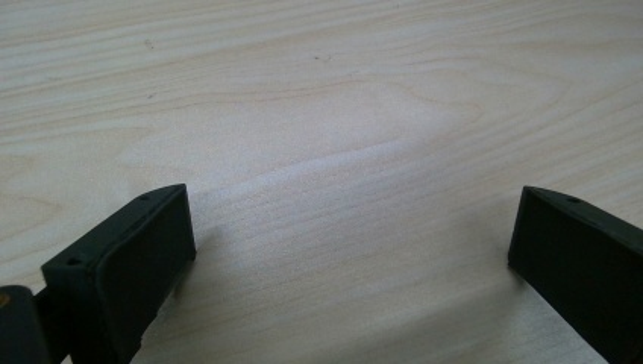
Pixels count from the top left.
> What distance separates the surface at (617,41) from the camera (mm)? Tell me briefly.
Looks like 182 millimeters.
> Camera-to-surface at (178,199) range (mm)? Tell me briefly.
86 millimeters or so.
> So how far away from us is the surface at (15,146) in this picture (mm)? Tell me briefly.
Roughly 145 millimeters from the viewpoint.
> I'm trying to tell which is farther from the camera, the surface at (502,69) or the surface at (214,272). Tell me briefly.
Looks like the surface at (502,69).
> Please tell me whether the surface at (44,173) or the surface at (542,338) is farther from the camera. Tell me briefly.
The surface at (44,173) is further away.
